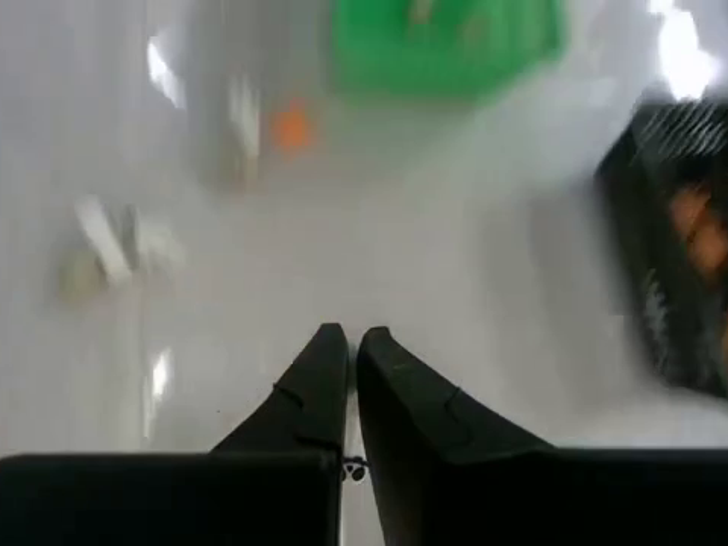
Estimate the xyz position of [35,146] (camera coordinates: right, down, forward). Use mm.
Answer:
(-162, -63, 226)

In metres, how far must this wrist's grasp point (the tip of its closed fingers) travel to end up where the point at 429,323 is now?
0.146

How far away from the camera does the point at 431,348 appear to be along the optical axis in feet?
0.815

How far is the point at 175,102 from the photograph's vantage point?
0.247m

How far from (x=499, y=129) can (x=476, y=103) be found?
0.065 feet

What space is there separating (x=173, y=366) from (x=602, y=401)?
214 mm

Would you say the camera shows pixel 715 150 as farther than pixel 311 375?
Yes

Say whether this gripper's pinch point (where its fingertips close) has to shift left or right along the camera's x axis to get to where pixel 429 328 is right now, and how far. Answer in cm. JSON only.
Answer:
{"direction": "right", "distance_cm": 3.3}

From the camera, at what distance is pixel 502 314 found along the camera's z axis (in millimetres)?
261

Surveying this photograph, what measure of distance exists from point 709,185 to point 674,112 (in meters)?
0.066

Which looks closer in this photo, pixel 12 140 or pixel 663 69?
pixel 12 140

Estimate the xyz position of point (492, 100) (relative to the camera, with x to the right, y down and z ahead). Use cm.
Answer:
(7.3, -9.9, 29.1)

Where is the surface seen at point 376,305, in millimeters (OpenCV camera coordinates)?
(6, 16, 247)

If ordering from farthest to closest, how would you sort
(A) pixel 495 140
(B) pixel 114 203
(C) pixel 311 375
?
1. (A) pixel 495 140
2. (B) pixel 114 203
3. (C) pixel 311 375

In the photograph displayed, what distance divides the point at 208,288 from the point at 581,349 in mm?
193

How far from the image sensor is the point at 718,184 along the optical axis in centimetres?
30.5

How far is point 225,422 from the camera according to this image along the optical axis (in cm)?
21.8

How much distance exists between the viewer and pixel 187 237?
233mm

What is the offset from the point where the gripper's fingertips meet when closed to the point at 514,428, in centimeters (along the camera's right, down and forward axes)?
(2.1, 0.3, -4.2)

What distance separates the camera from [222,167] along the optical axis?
245mm

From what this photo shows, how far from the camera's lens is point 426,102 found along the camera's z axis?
0.281 m

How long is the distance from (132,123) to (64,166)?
4.0 centimetres

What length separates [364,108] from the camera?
0.271m

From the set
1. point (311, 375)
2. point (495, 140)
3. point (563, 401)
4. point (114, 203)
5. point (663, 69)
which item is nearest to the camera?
point (311, 375)

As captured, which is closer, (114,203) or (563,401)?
(114,203)

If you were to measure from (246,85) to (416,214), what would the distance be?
0.374 ft

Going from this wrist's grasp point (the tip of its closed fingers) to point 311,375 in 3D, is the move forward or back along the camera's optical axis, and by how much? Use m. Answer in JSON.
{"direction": "back", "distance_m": 0.030}
